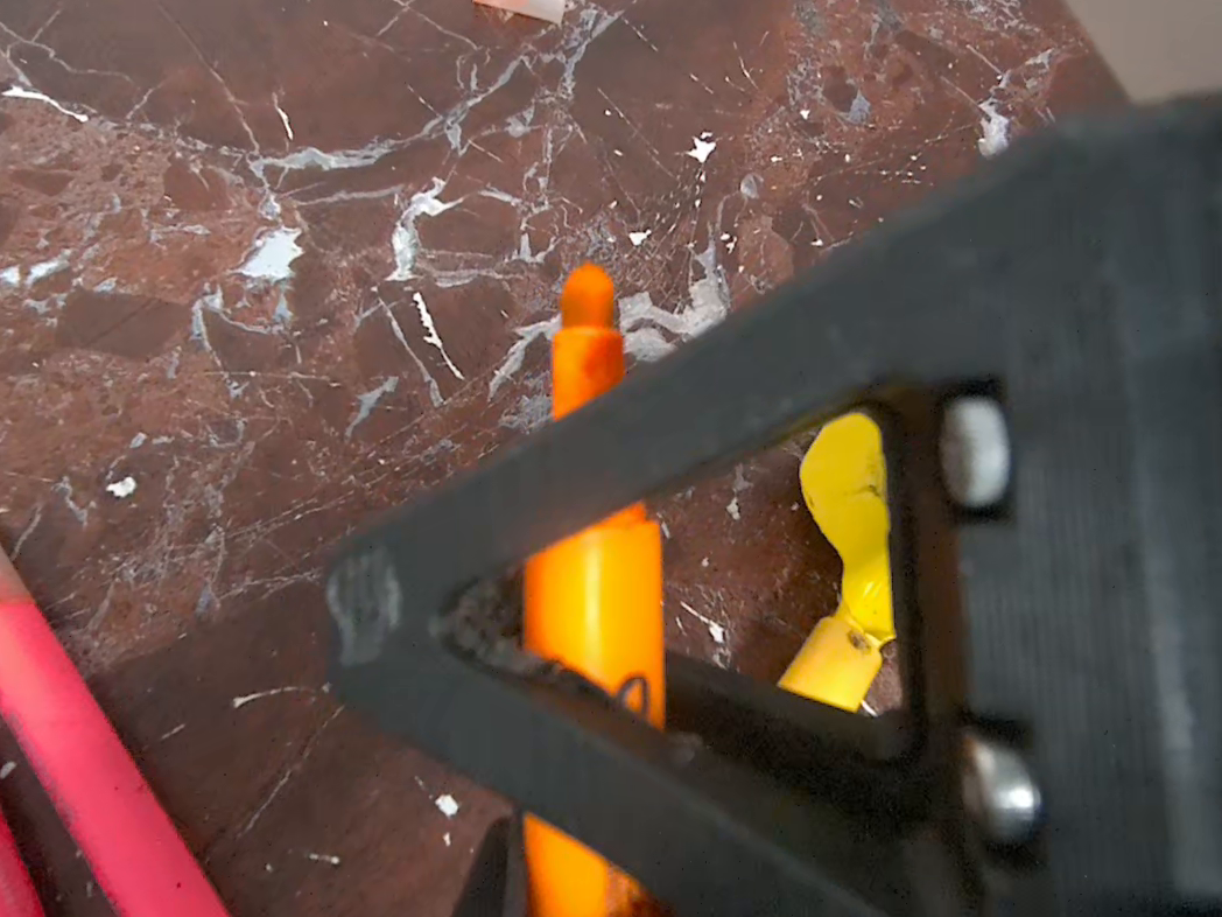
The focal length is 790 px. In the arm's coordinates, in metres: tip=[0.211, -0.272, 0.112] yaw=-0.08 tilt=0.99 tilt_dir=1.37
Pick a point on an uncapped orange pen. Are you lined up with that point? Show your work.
Uncapped orange pen: pixel (595, 594)
Spot straight below the gripper: (594, 873)
Offset right in the image ~ -0.005 m
Offset up in the image ~ 0.024 m
Image right, in the arm's axes = (cos(yaw), sin(yaw)) = (cos(-0.08), sin(-0.08)) = (0.997, -0.080)
Image up, in the arm's axes = (-sin(yaw), cos(yaw)) = (0.080, 0.997)
Move = offset right * image right + offset up * image up = -0.005 * (0.997, -0.080) + 0.024 * (0.080, 0.997) = (-0.003, 0.024) m
Target = tip + move = (0.211, -0.272) + (-0.003, 0.024) = (0.208, -0.248) m
Distance to move = sqrt((-0.003)**2 + 0.024**2) = 0.024 m
Lined up (within 0.02 m)? 0.024 >= 0.02, so no
